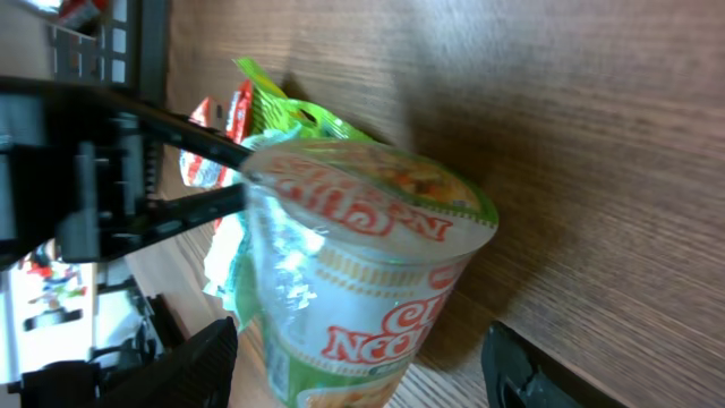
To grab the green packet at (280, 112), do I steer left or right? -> Left.
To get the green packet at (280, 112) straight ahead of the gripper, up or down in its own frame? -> Up.
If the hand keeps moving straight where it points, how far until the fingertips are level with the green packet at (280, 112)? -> 171 millimetres.
